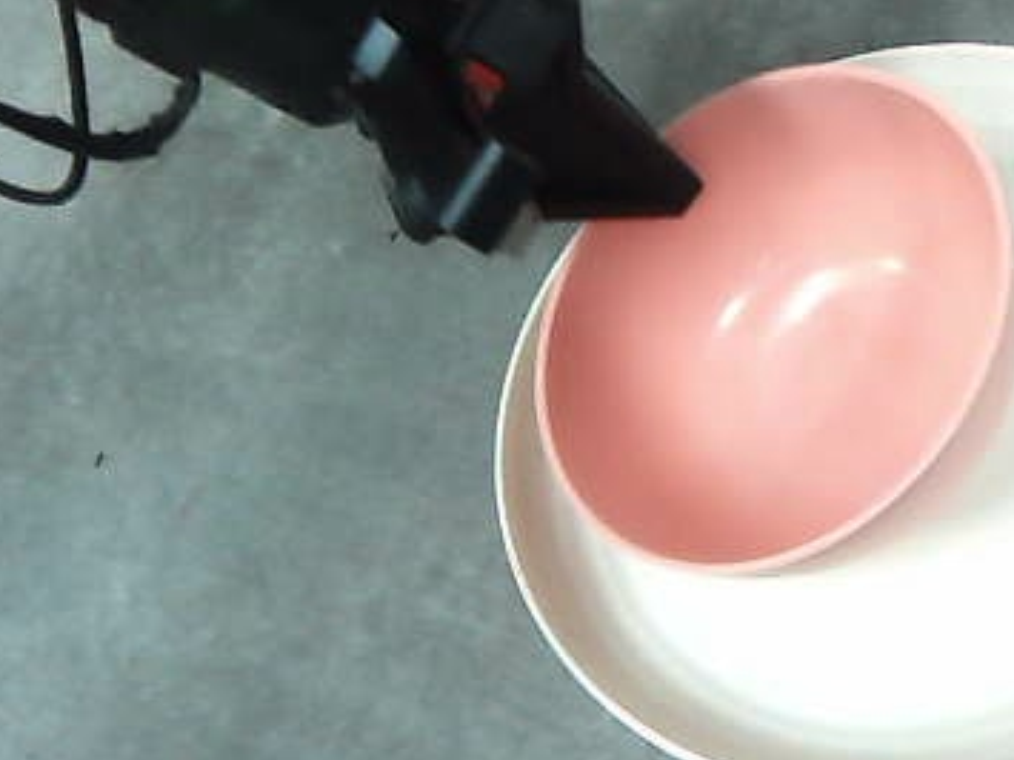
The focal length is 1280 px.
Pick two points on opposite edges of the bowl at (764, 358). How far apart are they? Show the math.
Physical size ≈ 12.1 cm
Opposite edges: (603, 523), (954, 117)
Apparent size = √((954 - 603)² + (523 - 117)²) = 537 px
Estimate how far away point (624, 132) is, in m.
0.296
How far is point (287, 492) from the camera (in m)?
0.390
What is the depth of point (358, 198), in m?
0.421
